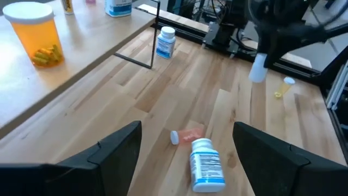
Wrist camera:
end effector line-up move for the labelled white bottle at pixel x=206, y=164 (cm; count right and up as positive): +4.2, -14.5
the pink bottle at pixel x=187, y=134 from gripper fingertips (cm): 25.6
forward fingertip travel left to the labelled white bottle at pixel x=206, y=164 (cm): 14.0
